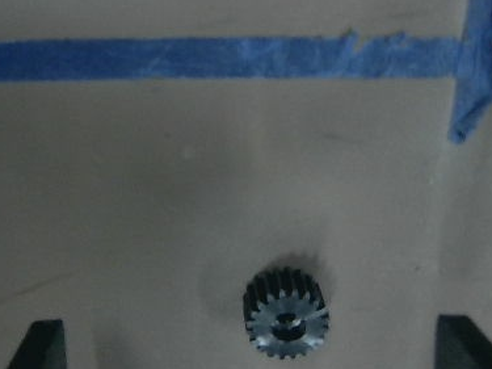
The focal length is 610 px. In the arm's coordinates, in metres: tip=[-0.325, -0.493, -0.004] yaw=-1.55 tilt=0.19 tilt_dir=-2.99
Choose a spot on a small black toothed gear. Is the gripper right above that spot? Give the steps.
Small black toothed gear: pixel (287, 314)
Spot straight below the gripper: (246, 331)
Gap right in the picture: about 0.011 m
Gap up in the picture: about 0.004 m
Picture right, in the arm's axes = (cos(yaw), sin(yaw)) = (cos(-1.55), sin(-1.55)) = (0.021, -1.000)
Picture up, in the arm's axes = (-sin(yaw), cos(yaw)) = (1.000, 0.021)
Move = gap right * picture right + gap up * picture up = 0.011 * (0.021, -1.000) + 0.004 * (1.000, 0.021) = (0.004, -0.011) m
Target = tip + move = (-0.325, -0.493) + (0.004, -0.011) = (-0.321, -0.504) m
Length of the move = sqrt(0.004^2 + (-0.011)^2) = 0.012 m
Lined up (within 0.02 m)? 0.012 < 0.02, so yes
